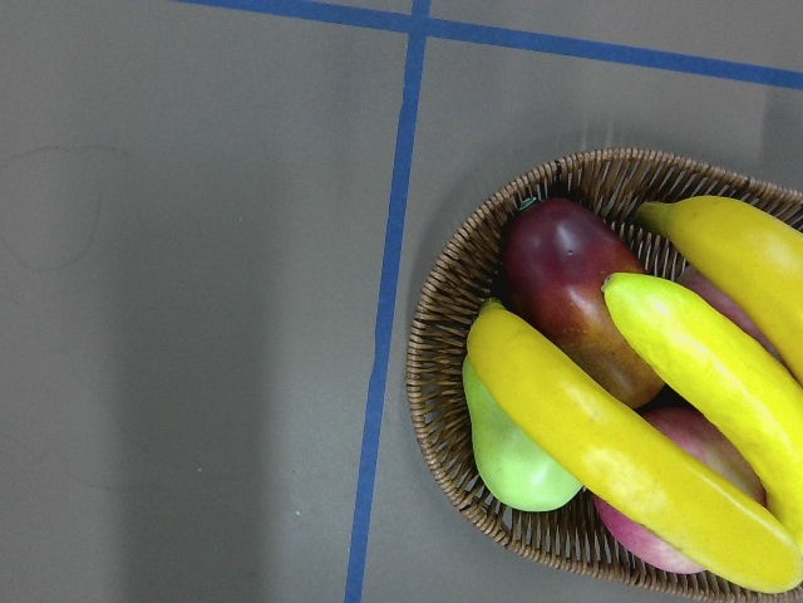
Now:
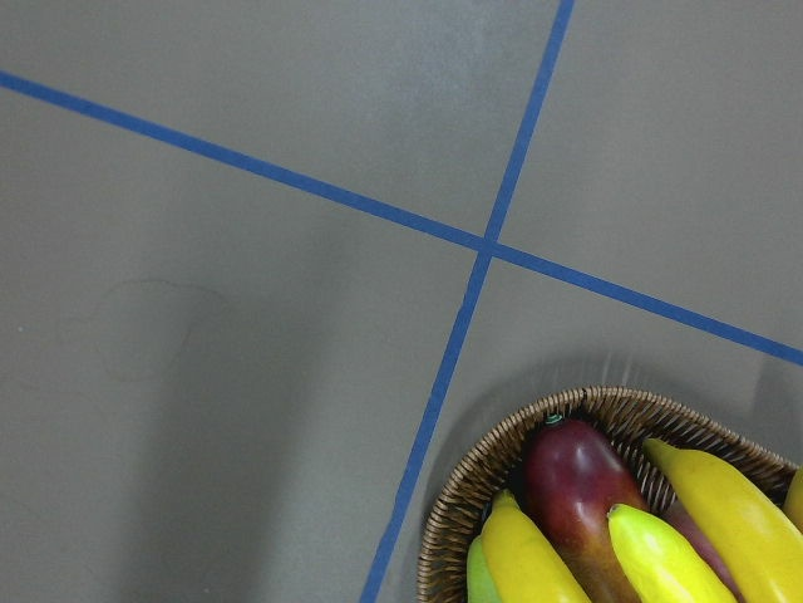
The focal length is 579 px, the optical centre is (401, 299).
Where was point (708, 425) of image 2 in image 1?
[708, 172]
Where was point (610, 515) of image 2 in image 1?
[605, 288]
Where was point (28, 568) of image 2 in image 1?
[7, 485]
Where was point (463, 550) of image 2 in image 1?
[458, 372]
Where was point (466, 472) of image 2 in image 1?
[438, 284]
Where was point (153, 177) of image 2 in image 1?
[5, 30]
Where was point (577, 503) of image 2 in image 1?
[568, 286]
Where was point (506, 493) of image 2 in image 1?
[491, 300]
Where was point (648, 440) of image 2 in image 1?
[642, 206]
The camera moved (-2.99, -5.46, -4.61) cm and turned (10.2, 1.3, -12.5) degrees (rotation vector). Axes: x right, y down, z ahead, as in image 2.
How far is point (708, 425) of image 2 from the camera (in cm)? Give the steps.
Match in image 1: (708, 172)
Lens distortion: small
Corrected for the turn = (708, 172) rotated by (-10.2, -1.3, 12.5) degrees = (696, 343)
Shift in y = 343 − 425 = -82 px
Pixels from centre = 343 − 299 = 44 px
Depth = (focal length × move down − pixels from centre × move ahead) / shift = (579 × (-5.46) − 44 × (-4.61)) / (-82) = (-3161.34 − (-202.84)) / (-82) = -2958.5 / (-82) = 36.1 cm
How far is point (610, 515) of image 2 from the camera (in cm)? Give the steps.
Match in image 1: (605, 288)
Lens distortion: small
Corrected for the turn = (605, 288) rotated by (-10.2, -1.3, 12.5) degrees = (580, 435)
Shift in y = 435 − 515 = -80 px
Pixels from centre = 435 − 299 = 136 px
Depth = (focal length × move down − pixels from centre × move ahead) / shift = (579 × (-5.46) − 136 × (-4.61)) / (-80) = (-3161.34 − (-626.96)) / (-80) = -2534.38 / (-80) = 31.7 cm
